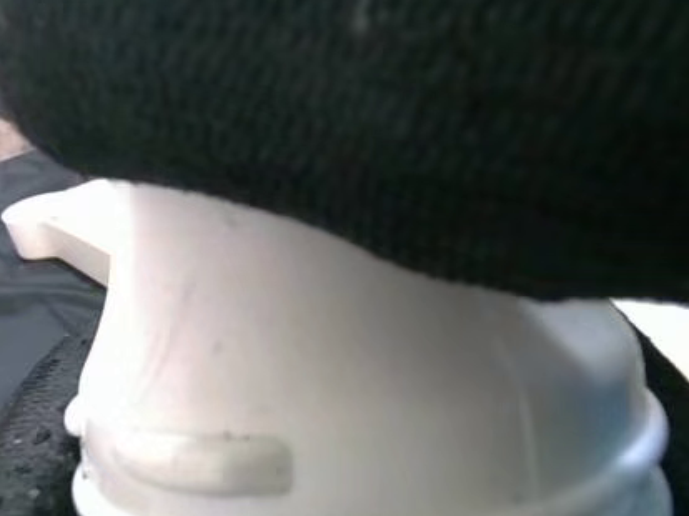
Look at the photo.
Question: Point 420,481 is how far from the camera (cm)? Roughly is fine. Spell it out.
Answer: Six centimetres

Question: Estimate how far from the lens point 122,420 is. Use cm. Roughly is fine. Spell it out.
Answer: Six centimetres

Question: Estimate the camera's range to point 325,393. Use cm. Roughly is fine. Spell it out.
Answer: Six centimetres

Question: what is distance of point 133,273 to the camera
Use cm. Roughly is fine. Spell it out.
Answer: Six centimetres

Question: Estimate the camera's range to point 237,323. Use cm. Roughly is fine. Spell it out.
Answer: Six centimetres

